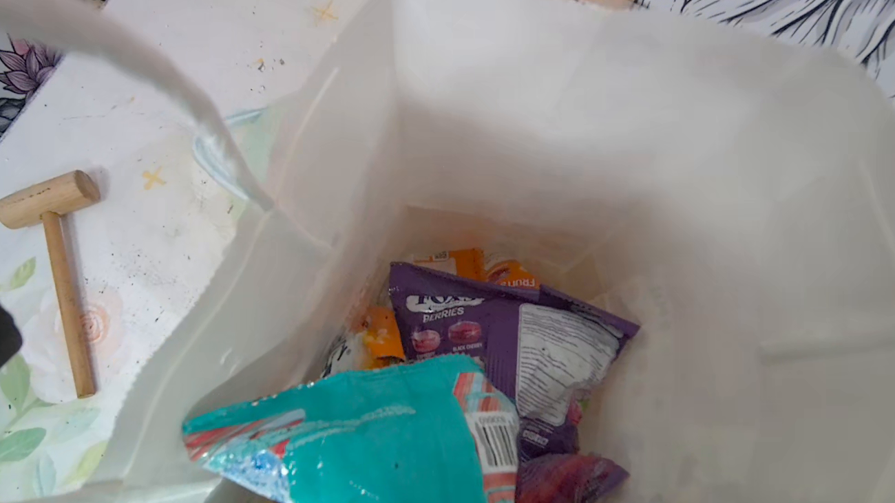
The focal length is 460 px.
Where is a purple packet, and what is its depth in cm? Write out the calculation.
Position in the image: (540, 340)
Edge pixels: (395, 314), (587, 396)
Size in pixels = √((587 − 395)² + (396 − 314)²) = 209 px
Physical size ≈ 10.4 cm
Distance = focal length × physical size / size in pixels = 460 × 10.4 / 209 = 22.9 cm
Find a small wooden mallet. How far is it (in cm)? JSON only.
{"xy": [55, 254], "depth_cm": 39.0}
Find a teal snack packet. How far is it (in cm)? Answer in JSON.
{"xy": [377, 462], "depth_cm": 12.4}
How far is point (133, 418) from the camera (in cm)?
11.2
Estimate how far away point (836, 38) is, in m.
0.387
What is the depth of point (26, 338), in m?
0.392
